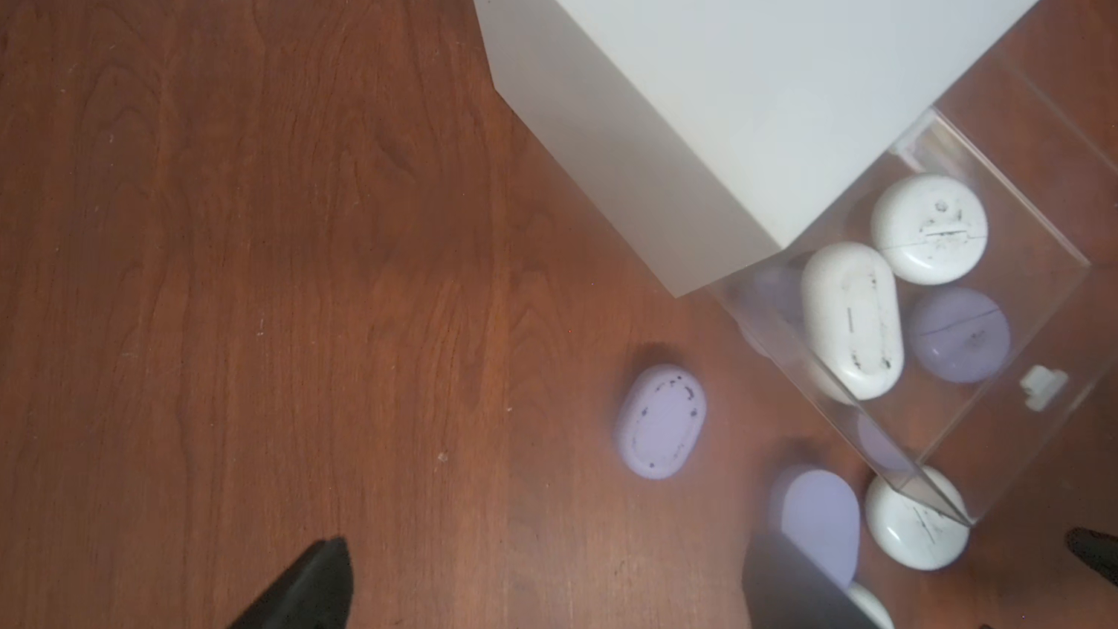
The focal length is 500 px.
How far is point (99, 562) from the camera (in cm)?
28.3
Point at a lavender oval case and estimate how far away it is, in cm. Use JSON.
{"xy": [664, 408], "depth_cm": 26.4}
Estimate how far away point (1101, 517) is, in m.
0.277
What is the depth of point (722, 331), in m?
0.297
